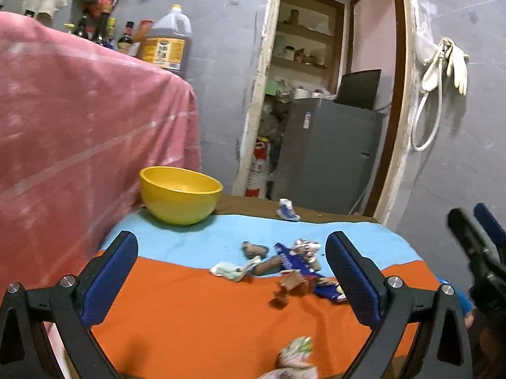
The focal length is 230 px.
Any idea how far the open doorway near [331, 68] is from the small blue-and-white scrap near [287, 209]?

Approx. 200.5 cm.

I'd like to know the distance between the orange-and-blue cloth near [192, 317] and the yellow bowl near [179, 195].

Approx. 16.5 cm.

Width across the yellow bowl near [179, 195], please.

Approx. 12.1 cm.

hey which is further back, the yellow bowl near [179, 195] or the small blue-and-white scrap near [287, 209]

The small blue-and-white scrap.

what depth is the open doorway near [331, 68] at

Approx. 186.3 cm.

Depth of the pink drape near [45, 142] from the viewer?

Approx. 14.0 cm.

